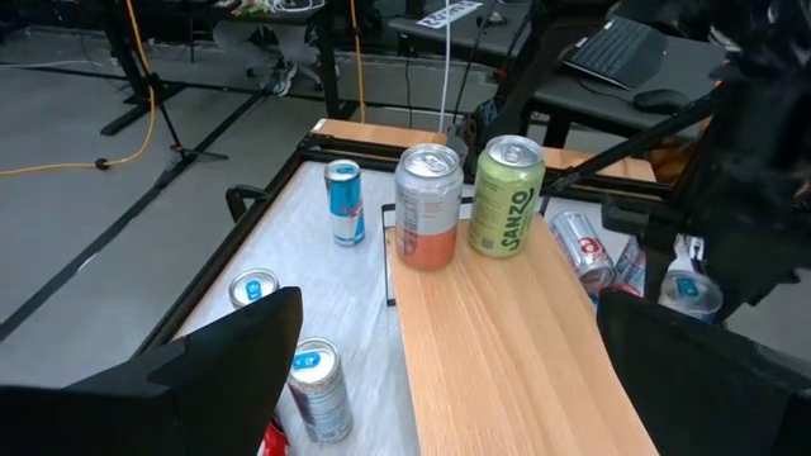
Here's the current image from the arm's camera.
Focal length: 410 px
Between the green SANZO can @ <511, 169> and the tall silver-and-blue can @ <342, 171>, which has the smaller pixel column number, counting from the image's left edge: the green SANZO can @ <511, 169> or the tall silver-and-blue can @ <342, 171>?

the tall silver-and-blue can

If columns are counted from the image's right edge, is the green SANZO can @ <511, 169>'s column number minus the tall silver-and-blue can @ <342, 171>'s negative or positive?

negative

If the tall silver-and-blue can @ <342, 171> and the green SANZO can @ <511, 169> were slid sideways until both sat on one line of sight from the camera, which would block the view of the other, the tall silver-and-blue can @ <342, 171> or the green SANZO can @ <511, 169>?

the green SANZO can

